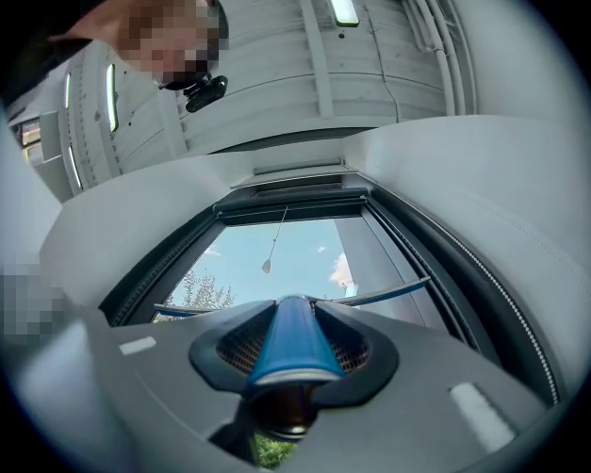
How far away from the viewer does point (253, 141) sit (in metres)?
1.179

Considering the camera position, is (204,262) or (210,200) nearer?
(204,262)

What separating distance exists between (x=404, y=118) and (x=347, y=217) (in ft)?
4.438

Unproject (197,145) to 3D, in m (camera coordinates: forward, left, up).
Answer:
(1.342, 1.190, 1.088)

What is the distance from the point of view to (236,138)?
3.704 feet

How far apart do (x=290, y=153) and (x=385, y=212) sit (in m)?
1.000

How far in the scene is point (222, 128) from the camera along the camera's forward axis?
4.062 feet

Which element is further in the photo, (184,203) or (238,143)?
(238,143)

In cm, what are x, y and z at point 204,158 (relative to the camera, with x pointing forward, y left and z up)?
(55.7, 43.5, 36.5)

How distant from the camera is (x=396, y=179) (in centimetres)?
39.3

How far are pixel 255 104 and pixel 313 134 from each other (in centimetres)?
70.2

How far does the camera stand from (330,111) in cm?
96.8

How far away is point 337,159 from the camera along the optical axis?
1.057 meters

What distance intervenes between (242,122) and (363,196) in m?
1.491

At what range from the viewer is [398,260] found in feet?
0.998

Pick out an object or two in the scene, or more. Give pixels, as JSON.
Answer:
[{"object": "ceiling lamp", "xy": [342, 8]}, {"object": "squeegee", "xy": [291, 349]}]

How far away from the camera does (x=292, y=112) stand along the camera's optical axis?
113.3 cm
